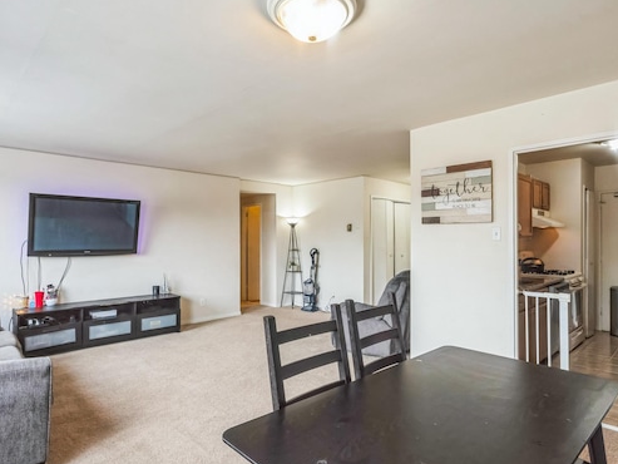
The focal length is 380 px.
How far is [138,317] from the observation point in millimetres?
5045

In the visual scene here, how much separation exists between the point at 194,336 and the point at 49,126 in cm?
293

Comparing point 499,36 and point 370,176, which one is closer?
point 499,36

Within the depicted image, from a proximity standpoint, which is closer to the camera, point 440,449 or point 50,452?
point 440,449

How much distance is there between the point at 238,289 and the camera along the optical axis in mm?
6620

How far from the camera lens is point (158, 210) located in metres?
5.73

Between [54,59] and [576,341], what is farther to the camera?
[576,341]

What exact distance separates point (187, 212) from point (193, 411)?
371 cm

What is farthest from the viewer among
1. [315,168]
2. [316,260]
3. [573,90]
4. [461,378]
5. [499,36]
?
[316,260]

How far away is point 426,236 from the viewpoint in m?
3.64

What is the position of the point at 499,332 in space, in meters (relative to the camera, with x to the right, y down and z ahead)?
(1.59, 0.84, 3.13)

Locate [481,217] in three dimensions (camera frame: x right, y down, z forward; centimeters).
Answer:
(148, -12, 326)

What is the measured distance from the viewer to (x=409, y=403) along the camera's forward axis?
1332 millimetres

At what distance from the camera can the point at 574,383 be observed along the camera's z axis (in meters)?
1.47

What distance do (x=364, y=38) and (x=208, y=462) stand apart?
250 centimetres

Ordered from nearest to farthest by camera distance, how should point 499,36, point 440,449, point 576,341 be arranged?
1. point 440,449
2. point 499,36
3. point 576,341

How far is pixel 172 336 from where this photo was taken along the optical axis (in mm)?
5165

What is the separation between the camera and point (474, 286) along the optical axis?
330 cm

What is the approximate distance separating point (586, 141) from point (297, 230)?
532cm

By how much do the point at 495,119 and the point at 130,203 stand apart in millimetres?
4493

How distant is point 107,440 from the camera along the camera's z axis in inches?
96.5

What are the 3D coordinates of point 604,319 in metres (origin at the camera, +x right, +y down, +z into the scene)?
(4.09, 1.21, 5.15)

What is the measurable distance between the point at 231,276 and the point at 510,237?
455cm
